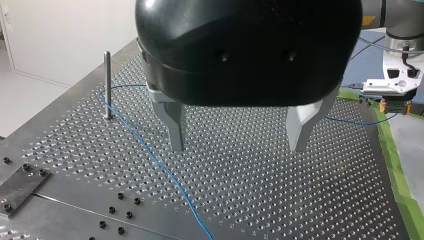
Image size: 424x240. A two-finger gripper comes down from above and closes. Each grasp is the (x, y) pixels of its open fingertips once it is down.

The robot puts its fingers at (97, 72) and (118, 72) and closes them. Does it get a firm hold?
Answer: Yes

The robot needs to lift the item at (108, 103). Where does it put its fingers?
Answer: [[98, 72], [116, 71]]

